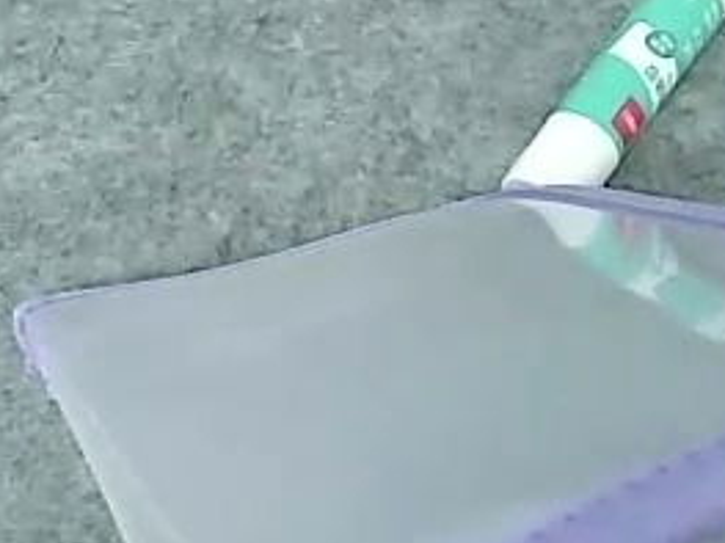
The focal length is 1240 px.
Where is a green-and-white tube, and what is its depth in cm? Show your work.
Location: (635, 62)
Endpoints: (603, 52), (664, 98)
Size in pixels = √((664 − 603)² + (98 − 52)²) = 76 px
True size ≈ 1.8 cm
Depth = focal length × true size ÷ size in pixels = 1240 × 1.8 ÷ 76 = 29.4 cm
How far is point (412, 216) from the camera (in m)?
0.301
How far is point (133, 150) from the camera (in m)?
0.312
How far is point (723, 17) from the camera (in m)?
0.307
